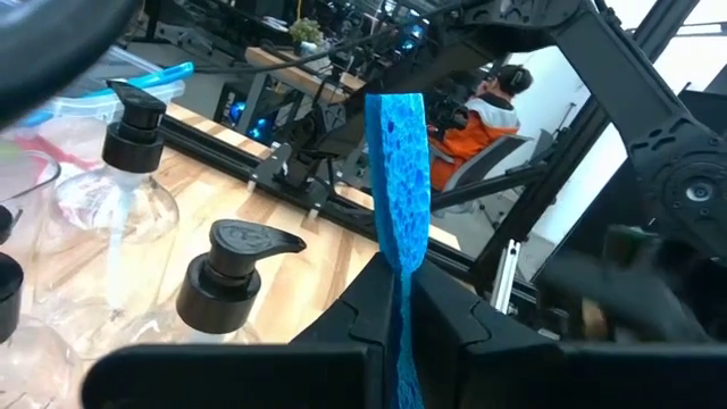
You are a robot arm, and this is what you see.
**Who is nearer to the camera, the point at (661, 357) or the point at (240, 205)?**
The point at (661, 357)

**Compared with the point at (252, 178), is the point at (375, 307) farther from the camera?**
No

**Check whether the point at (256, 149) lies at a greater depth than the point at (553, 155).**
Yes

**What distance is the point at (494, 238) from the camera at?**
24.1 inches

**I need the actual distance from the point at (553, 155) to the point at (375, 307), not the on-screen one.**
21.9 inches

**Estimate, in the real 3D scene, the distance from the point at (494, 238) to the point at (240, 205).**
16.1 inches

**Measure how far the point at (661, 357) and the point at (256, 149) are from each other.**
28.2 inches

